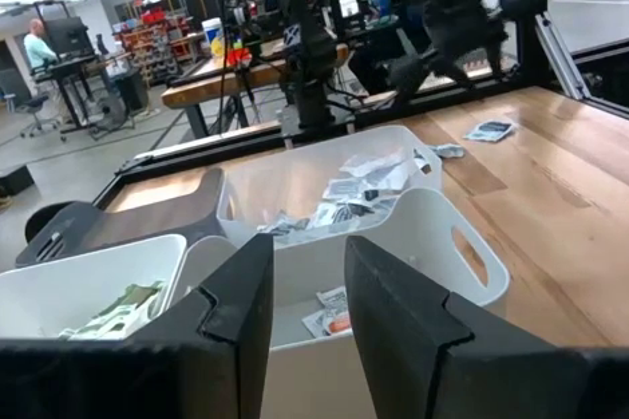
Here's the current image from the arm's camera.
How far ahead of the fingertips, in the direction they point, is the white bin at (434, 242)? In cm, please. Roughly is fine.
22 cm
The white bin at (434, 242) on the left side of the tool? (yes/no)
no
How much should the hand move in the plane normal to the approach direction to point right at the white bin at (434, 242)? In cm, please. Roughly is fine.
right: 12 cm; down: 11 cm
